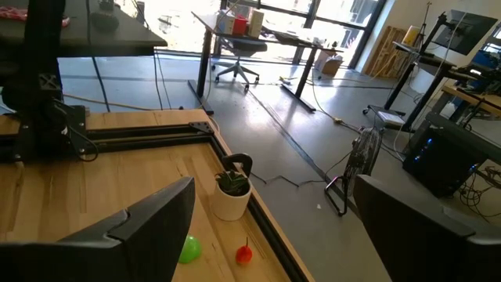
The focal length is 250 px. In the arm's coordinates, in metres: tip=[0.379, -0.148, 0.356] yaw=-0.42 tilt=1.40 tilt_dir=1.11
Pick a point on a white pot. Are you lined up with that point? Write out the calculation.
White pot: at (228, 206)
Going straight down, the gripper lands: below the picture
Error right in the picture ≈ 0.001 m
Error up in the picture ≈ 0.285 m
Picture right, in the arm's axes = (cos(yaw), sin(yaw)) = (cos(-0.42), sin(-0.42)) = (0.913, -0.408)
Picture up, in the arm's axes = (-sin(yaw), cos(yaw)) = (0.408, 0.913)
Move = error right * picture right + error up * picture up = 0.001 * (0.913, -0.408) + 0.285 * (0.408, 0.913) = (0.117, 0.260) m
Goal = tip + move = (0.379, -0.148) + (0.117, 0.260) = (0.496, 0.112) m
Length of the move = sqrt(0.117^2 + 0.260^2) = 0.285 m
Lined up (within 0.02 m)? 0.285 >= 0.02, so no
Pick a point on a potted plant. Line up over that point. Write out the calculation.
Potted plant: at (232, 191)
Going straight down, the gripper lands: below the picture
Error right in the picture ≈ 0.002 m
Error up in the picture ≈ 0.301 m
Picture right, in the arm's axes = (cos(yaw), sin(yaw)) = (cos(-0.42), sin(-0.42)) = (0.913, -0.408)
Picture up, in the arm's axes = (-sin(yaw), cos(yaw)) = (0.408, 0.913)
Move = error right * picture right + error up * picture up = 0.002 * (0.913, -0.408) + 0.301 * (0.408, 0.913) = (0.125, 0.274) m
Goal = tip + move = (0.379, -0.148) + (0.125, 0.274) = (0.504, 0.126) m
Length of the move = sqrt(0.125^2 + 0.274^2) = 0.301 m
Already lined up (within 0.02 m)? 0.301 >= 0.02, so no
